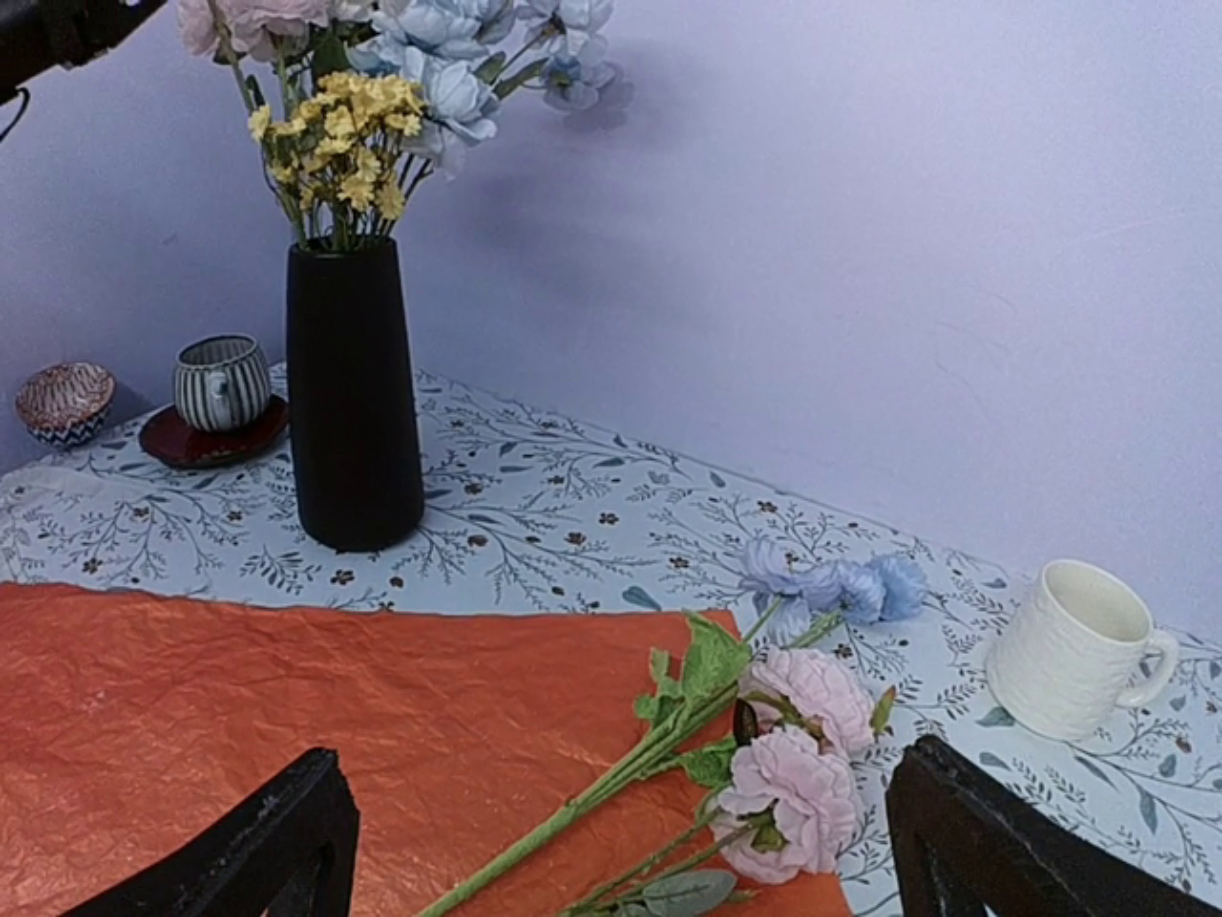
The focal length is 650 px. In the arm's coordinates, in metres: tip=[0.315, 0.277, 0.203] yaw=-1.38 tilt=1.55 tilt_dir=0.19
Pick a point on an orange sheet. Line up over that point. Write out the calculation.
Orange sheet: at (149, 707)
Where the gripper would land: below the picture
Error right in the picture ≈ -0.248 m
Error up in the picture ≈ 0.130 m
Picture right, in the arm's axes = (cos(yaw), sin(yaw)) = (cos(-1.38), sin(-1.38)) = (0.190, -0.982)
Picture up, in the arm's axes = (-sin(yaw), cos(yaw)) = (0.982, 0.190)
Move = error right * picture right + error up * picture up = -0.248 * (0.190, -0.982) + 0.130 * (0.982, 0.190) = (0.081, 0.268) m
Goal = tip + move = (0.315, 0.277) + (0.081, 0.268) = (0.396, 0.545) m
Length of the move = sqrt(0.081^2 + 0.268^2) = 0.280 m
Lined up already (within 0.02 m)? 0.280 >= 0.02, so no
